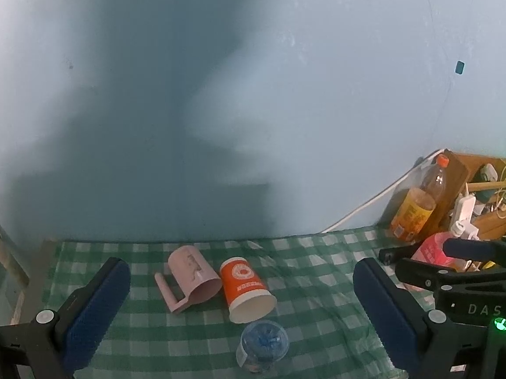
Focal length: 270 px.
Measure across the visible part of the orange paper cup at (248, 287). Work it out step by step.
Real size ≈ 7.0 cm
Edges: (224, 293), (264, 284)
Size in the image = sqrt((264 - 224)^2 + (293 - 284)^2) = 41 px
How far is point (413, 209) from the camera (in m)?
0.546
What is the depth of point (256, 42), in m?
0.353
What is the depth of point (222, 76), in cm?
37.8
